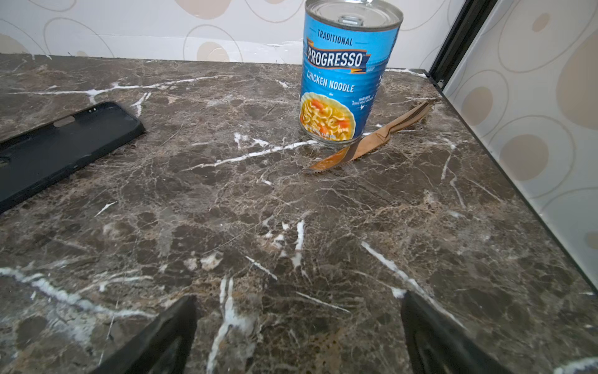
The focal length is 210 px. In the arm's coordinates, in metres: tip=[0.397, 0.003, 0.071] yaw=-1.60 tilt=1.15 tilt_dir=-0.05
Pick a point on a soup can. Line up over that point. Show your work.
Soup can: at (349, 29)
Where the gripper would land: (292, 325)
Gap right in the image ≈ 0.038 m
Gap up in the image ≈ 0.163 m
Image right, in the arm's axes = (cos(yaw), sin(yaw)) = (cos(-1.60), sin(-1.60)) = (-0.029, -1.000)
Image up, in the arm's axes = (-sin(yaw), cos(yaw)) = (1.000, -0.029)
Move = gap right * image right + gap up * image up = 0.038 * (-0.029, -1.000) + 0.163 * (1.000, -0.029) = (0.162, -0.043) m
Goal = tip + move = (0.397, 0.003) + (0.162, -0.043) = (0.559, -0.040) m
Length of the move = sqrt(0.162^2 + (-0.043)^2) = 0.168 m
Lined up before moving (within 0.02 m)? 0.168 >= 0.02, so no
